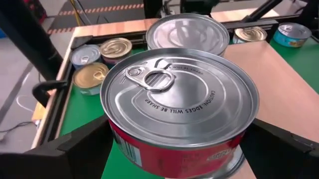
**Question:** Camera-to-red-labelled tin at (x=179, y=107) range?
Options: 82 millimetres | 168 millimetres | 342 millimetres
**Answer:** 82 millimetres

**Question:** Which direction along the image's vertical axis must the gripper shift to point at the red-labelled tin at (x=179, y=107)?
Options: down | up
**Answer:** up

